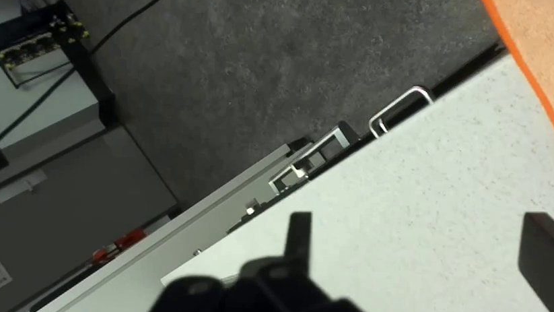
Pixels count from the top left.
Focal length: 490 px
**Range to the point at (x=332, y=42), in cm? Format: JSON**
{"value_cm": 156.9}

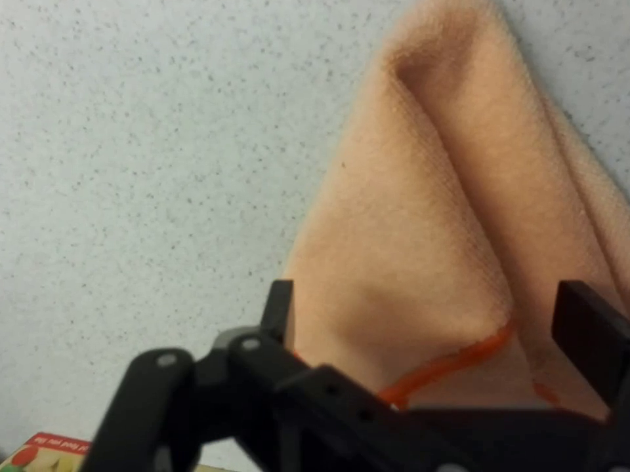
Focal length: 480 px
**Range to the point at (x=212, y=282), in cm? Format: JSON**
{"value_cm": 24.9}

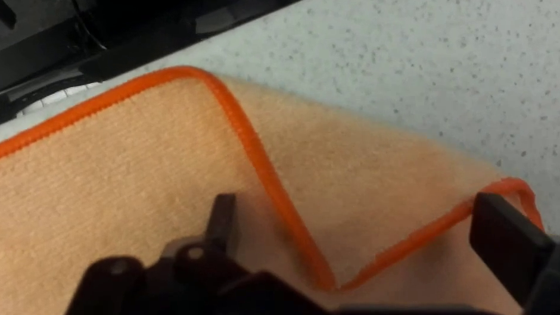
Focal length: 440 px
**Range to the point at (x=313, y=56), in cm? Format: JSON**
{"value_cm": 17.4}

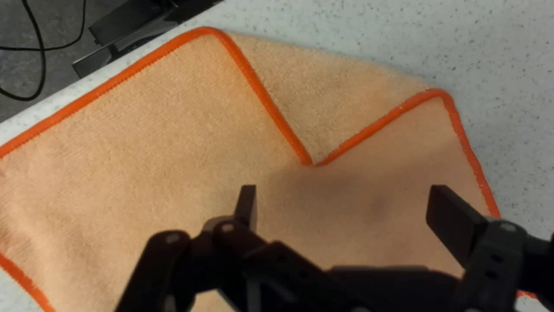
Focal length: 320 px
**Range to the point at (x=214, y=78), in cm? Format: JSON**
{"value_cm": 18.3}

